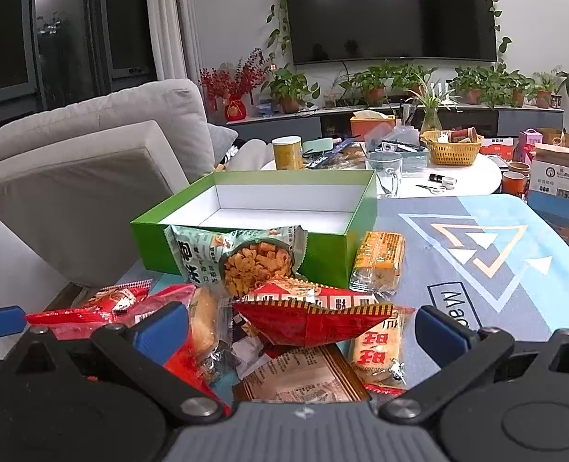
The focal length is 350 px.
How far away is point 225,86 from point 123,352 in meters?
2.485

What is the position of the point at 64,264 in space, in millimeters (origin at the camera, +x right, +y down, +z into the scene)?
(-591, 93, 802)

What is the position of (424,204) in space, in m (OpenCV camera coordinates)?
(0.211, -0.039, 0.496)

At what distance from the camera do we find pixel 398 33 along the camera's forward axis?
2.060 m

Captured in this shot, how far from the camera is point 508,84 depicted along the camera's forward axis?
197.0cm

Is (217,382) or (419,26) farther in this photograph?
(419,26)

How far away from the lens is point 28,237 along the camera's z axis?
0.697m

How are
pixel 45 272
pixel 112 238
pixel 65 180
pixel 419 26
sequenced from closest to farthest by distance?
pixel 65 180, pixel 112 238, pixel 45 272, pixel 419 26

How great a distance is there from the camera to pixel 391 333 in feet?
0.811

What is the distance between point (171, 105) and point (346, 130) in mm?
1891

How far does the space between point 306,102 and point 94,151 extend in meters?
1.966

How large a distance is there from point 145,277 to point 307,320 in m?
0.281

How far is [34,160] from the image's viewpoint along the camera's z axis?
54.4 centimetres

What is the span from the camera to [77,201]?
23.25 inches

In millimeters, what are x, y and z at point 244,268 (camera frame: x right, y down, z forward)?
(-35, 32, 298)

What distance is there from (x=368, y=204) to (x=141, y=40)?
221.9 centimetres

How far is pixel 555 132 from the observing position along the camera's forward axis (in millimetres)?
1912

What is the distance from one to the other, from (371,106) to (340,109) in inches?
8.54

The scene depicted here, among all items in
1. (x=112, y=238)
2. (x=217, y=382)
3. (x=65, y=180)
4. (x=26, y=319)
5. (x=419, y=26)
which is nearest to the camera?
(x=26, y=319)

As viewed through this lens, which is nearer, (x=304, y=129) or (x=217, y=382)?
(x=217, y=382)

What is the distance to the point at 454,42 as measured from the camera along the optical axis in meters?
2.022

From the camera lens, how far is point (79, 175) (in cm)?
53.4

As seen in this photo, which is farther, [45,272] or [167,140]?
[45,272]
